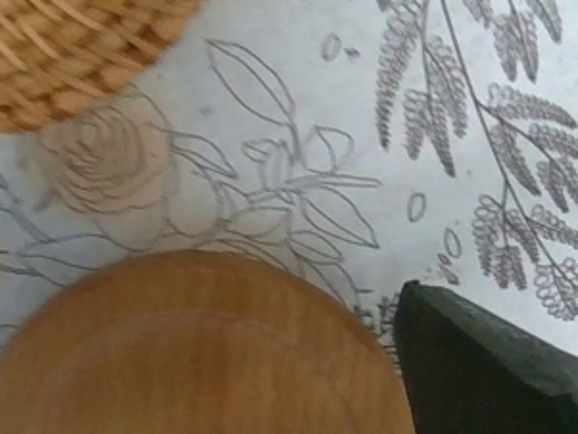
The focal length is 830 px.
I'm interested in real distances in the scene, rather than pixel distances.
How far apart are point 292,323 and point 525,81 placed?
2.43 inches

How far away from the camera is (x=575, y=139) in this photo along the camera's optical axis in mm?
159

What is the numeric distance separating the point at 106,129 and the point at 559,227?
0.088m

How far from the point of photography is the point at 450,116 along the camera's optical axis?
0.514 ft

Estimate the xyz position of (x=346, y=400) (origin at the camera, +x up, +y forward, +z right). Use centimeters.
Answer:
(-3.6, 16.7, 1.1)

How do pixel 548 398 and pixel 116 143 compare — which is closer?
pixel 548 398

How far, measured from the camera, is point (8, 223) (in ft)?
0.517

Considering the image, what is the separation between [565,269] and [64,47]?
104 millimetres

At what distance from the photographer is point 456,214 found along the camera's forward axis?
0.533 ft

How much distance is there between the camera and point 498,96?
15.6 centimetres

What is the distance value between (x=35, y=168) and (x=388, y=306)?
7.4 cm

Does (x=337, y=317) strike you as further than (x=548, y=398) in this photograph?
Yes

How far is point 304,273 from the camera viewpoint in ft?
0.538

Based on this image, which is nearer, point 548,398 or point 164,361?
point 548,398

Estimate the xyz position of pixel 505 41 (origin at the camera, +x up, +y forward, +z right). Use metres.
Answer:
(0.032, 0.153, 0.038)

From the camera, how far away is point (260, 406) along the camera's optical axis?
16.6 cm

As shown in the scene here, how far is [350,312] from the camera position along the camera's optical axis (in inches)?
6.49

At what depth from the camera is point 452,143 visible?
0.158 m

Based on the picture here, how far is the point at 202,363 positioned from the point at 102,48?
6.3 cm

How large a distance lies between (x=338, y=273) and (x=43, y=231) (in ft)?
0.192

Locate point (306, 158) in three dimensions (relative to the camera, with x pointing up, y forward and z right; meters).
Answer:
(0.011, 0.157, 0.003)
